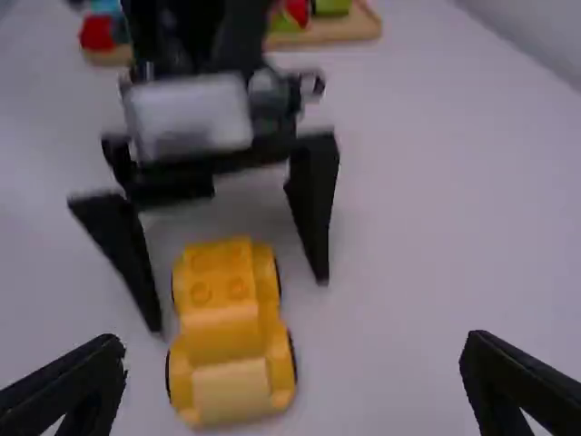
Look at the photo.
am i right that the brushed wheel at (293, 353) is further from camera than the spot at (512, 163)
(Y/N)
N.
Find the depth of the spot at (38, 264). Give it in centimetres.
23.2 centimetres.
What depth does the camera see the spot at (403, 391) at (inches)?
7.2 inches.
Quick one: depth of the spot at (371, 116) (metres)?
0.344 metres.
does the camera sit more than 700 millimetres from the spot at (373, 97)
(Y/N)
N.
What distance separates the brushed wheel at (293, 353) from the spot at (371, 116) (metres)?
0.246 metres.
